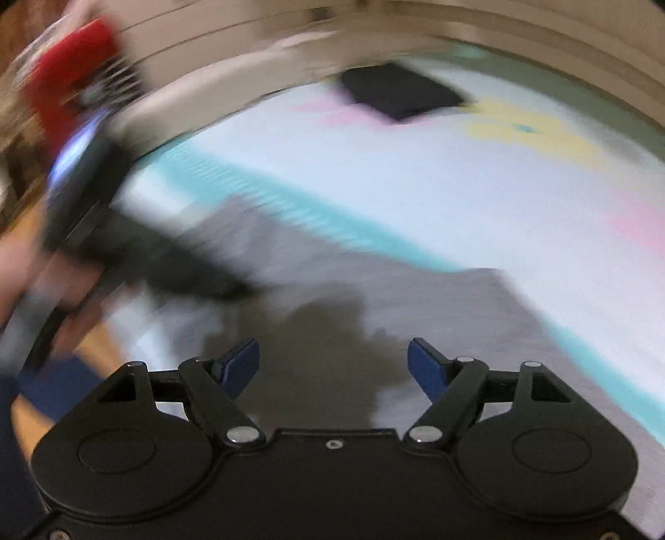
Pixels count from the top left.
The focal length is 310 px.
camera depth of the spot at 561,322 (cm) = 27.0
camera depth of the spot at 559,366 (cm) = 22.9
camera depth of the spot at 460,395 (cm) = 7.4
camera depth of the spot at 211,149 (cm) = 57.0
